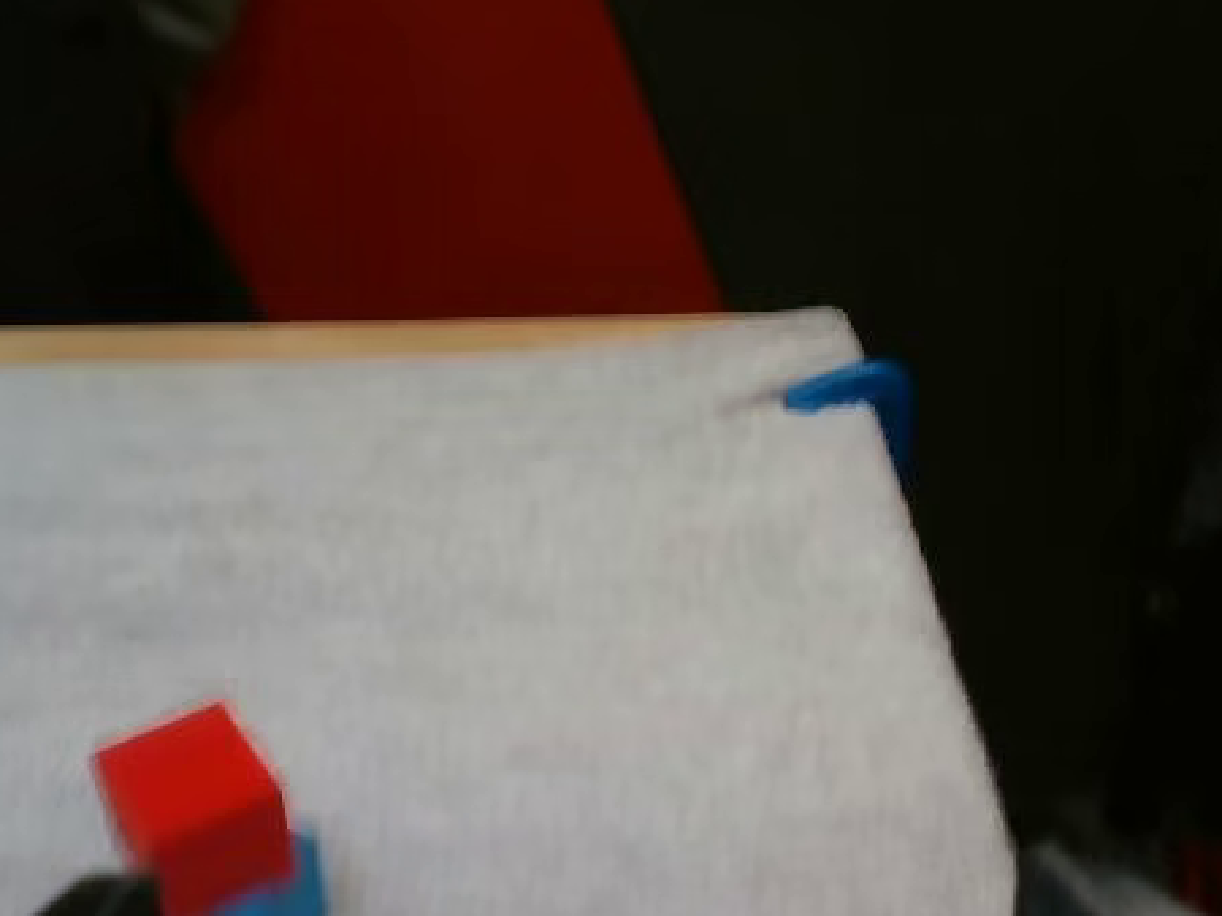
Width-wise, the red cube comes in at 4.0 cm.
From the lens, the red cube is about 41.9 cm away.
